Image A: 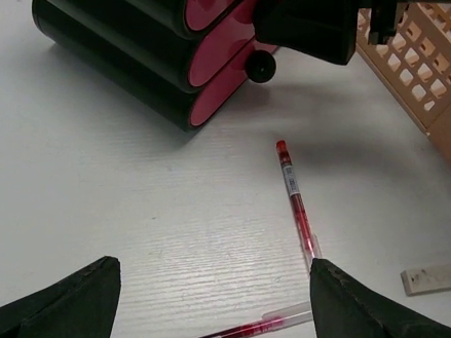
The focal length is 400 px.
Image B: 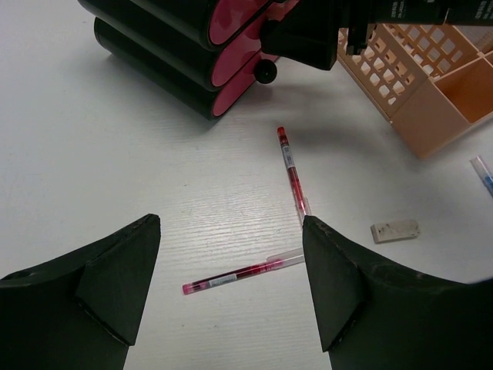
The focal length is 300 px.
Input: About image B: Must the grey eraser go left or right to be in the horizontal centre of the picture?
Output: left
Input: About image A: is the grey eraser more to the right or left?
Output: right
